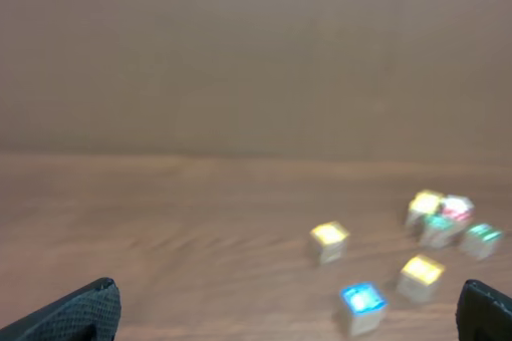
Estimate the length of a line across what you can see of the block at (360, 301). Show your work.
True span ≈ 4.2 cm
Edge pixels: (355, 285), (370, 330)
Span in pixels = sqrt((370 - 355)^2 + (330 - 285)^2) = 47 px
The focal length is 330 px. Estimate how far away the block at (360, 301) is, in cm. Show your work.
Distance from the camera = focal length * true span / span in pixels = 330 * 4.2 / 47 = 29.5 cm
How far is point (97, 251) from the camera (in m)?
0.363
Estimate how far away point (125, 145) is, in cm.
59.7
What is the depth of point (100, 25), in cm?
50.3
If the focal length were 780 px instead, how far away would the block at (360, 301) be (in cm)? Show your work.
Distance from the camera = focal length * true span / span in pixels = 780 * 4.2 / 47 = 69.7 cm
